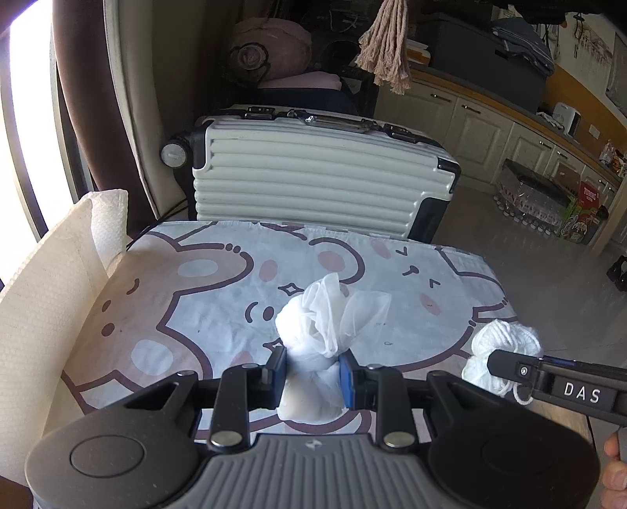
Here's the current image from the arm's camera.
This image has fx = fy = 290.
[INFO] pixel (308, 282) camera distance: 44.7 cm
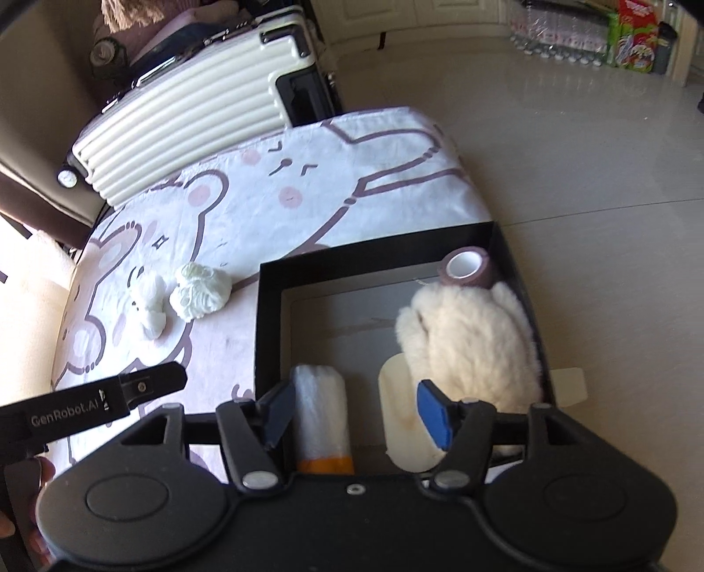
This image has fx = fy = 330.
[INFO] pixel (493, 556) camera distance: 3.6 cm
